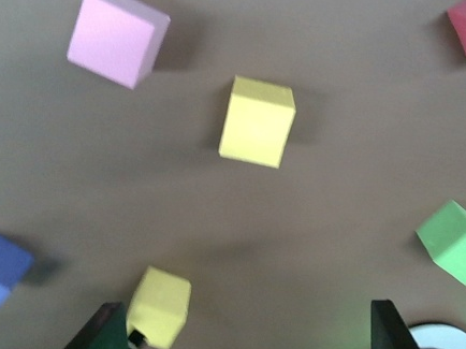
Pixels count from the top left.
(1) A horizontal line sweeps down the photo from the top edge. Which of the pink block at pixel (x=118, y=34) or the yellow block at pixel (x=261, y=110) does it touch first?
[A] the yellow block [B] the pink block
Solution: [B] the pink block
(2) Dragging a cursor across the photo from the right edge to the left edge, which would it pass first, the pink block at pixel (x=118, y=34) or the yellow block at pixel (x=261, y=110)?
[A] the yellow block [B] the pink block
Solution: [A] the yellow block
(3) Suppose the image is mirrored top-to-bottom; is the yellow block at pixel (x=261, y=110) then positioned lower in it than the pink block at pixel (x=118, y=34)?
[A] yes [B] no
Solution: [B] no
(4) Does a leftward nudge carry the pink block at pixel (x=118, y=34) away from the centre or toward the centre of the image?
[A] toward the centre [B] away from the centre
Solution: [B] away from the centre
